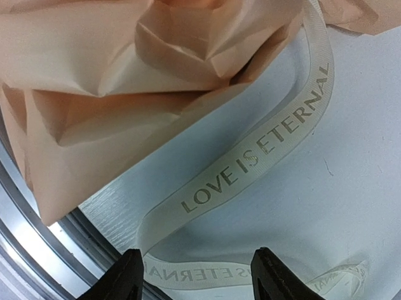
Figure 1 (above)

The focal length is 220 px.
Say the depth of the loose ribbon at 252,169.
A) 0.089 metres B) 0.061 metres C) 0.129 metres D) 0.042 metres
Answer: C
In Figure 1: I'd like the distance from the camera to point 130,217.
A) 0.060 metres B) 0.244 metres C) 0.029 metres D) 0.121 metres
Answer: D
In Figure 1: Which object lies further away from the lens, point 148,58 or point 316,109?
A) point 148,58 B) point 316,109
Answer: B
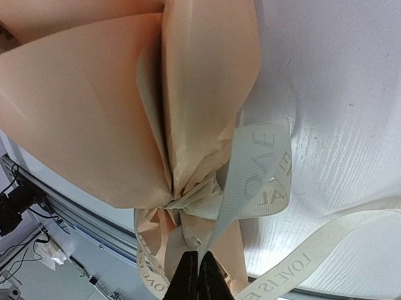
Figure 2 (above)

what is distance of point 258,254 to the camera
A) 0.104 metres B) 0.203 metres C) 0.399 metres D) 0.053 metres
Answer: B
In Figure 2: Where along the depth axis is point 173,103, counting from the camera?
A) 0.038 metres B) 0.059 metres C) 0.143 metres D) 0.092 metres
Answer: D
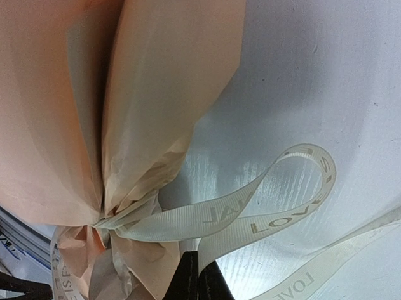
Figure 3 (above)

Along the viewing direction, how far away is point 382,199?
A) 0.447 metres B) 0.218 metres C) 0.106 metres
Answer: C
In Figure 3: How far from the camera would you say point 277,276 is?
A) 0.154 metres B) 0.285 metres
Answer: A
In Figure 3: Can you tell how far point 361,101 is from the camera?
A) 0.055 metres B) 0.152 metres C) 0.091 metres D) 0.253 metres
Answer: C
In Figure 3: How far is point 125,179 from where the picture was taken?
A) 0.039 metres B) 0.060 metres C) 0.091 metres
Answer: C
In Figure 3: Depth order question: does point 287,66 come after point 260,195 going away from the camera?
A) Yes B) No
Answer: B
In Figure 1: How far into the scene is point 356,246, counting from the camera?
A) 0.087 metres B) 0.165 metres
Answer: B
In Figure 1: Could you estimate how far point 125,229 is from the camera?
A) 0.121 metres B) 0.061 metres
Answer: A
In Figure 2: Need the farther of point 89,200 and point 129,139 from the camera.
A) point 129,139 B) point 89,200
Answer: B
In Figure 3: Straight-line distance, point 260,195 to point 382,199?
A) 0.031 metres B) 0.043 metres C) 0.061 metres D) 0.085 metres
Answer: D
